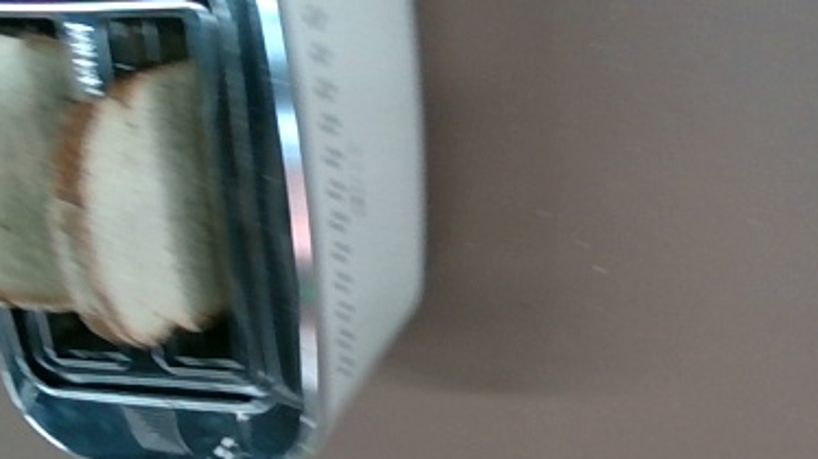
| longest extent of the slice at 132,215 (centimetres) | 9.2 |
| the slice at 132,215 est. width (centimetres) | 6.3 |
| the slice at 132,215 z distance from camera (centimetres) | 30.1 |
